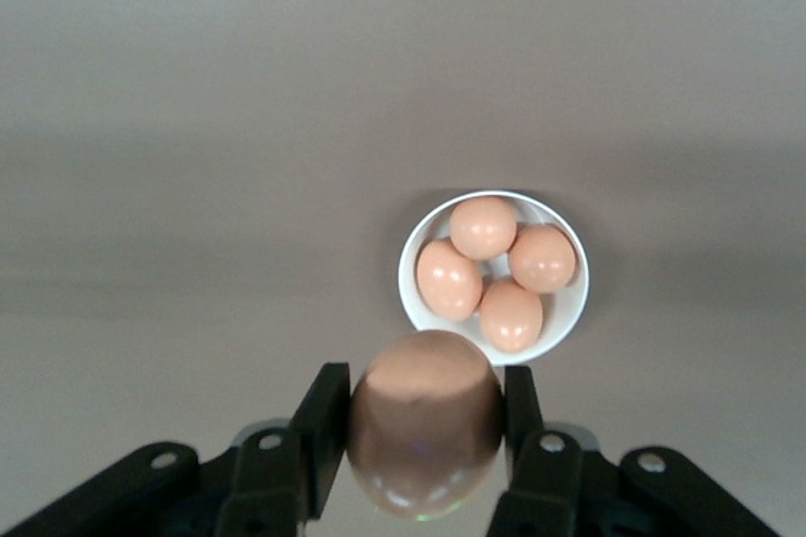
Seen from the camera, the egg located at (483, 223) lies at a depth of 13.1 inches.
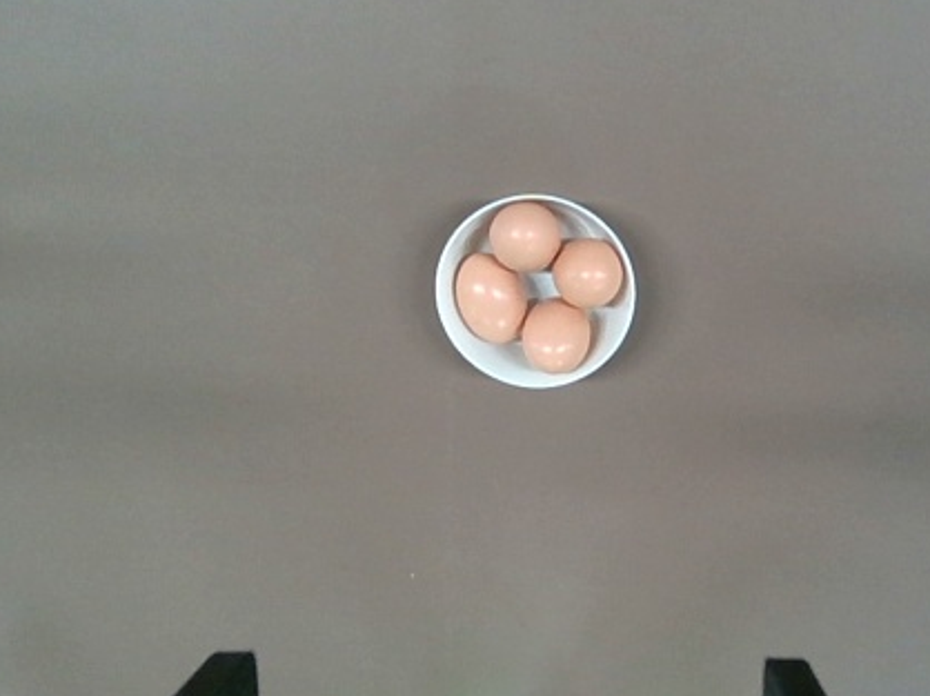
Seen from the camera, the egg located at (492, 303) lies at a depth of 20.4 inches.
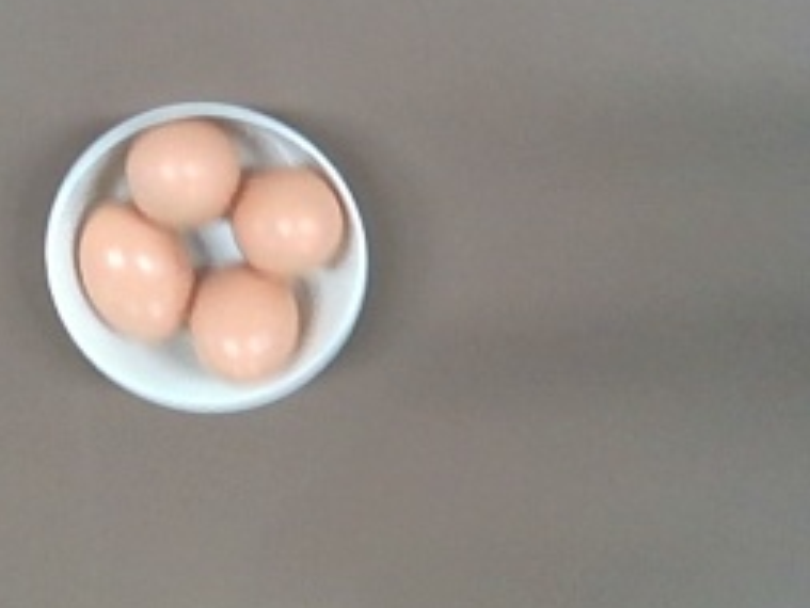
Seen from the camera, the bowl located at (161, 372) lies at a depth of 19.0 inches.
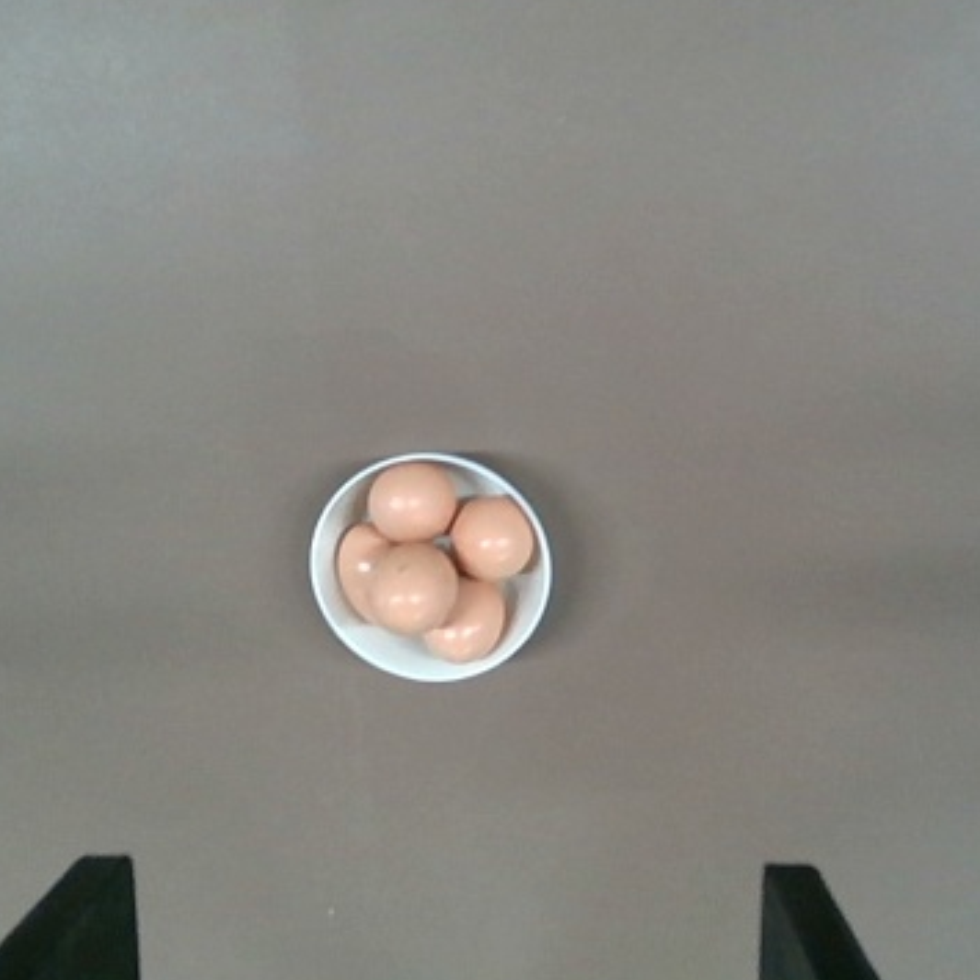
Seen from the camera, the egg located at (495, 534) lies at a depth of 20.4 inches.
